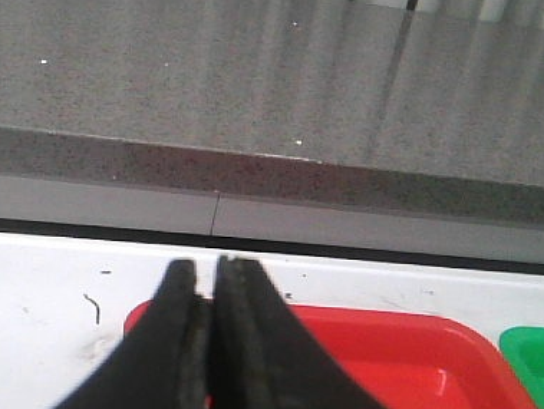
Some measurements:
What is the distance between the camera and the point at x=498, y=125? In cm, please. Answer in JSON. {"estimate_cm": 76.0}
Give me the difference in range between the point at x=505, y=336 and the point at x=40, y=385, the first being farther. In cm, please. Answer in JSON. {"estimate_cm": 9.8}
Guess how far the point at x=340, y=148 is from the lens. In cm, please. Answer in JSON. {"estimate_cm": 62.1}
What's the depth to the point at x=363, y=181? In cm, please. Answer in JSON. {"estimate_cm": 60.2}
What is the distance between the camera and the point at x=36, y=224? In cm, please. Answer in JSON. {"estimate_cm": 58.9}
